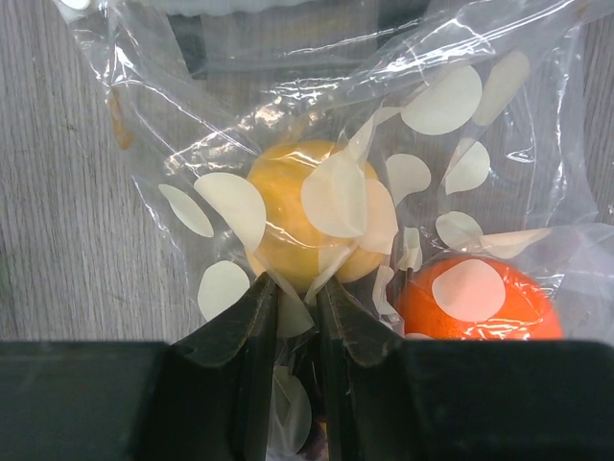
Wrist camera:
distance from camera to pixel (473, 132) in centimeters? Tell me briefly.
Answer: The camera is 19.3 cm from pixel (473, 132).
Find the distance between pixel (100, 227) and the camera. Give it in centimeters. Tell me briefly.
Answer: Depth: 18.2 cm.
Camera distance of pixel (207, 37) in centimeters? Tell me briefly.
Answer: It's roughly 16.8 cm from the lens.
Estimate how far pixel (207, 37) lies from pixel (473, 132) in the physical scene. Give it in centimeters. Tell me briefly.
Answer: I'd say 13.8 cm.
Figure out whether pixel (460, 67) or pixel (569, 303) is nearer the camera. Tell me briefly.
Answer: Going with pixel (460, 67).
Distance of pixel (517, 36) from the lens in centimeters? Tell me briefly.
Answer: Close to 18.5 cm.
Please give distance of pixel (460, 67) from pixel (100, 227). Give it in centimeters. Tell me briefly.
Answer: Just about 19.3 cm.
